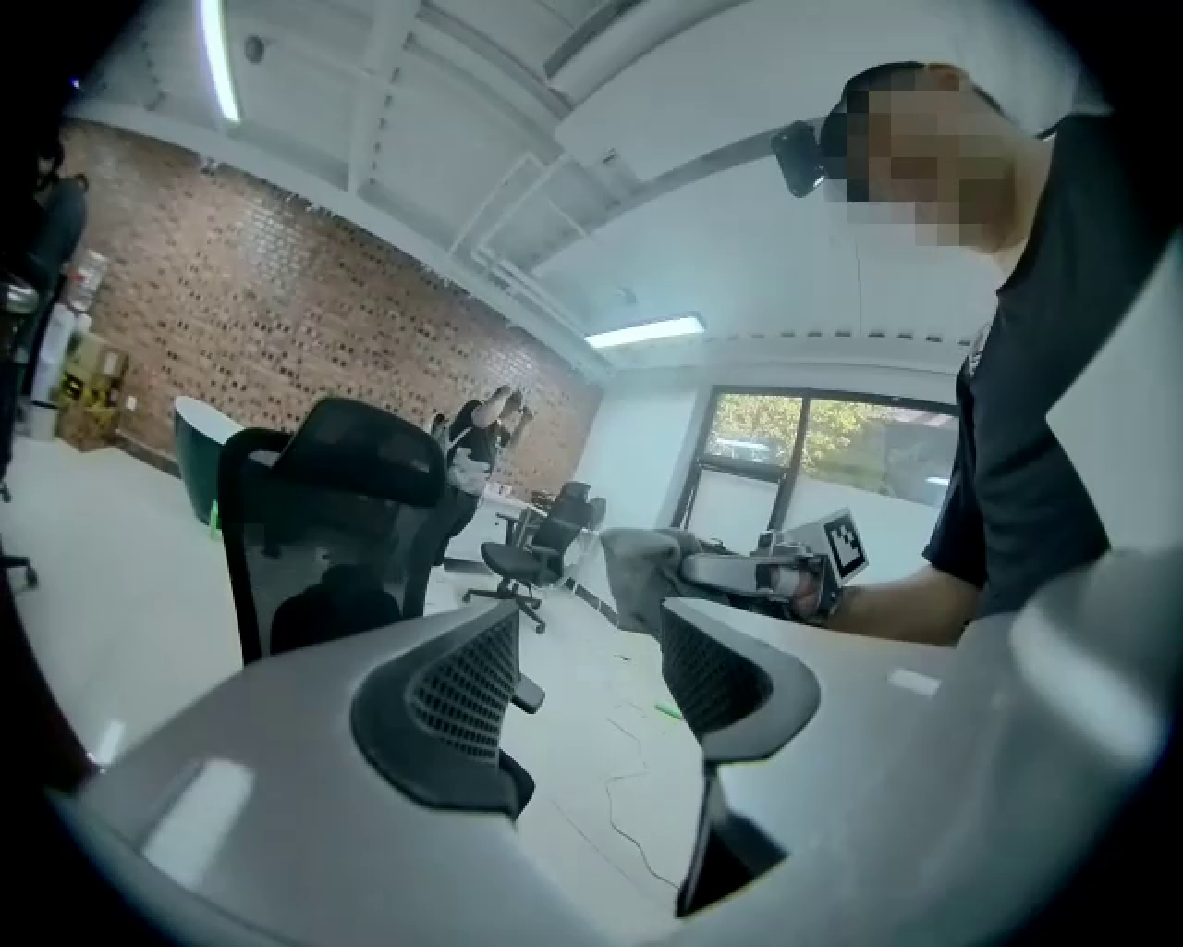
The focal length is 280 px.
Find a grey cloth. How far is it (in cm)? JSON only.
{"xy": [642, 561], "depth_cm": 21.3}
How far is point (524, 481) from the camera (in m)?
3.109
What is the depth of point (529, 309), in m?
2.674
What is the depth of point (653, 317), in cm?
250.2
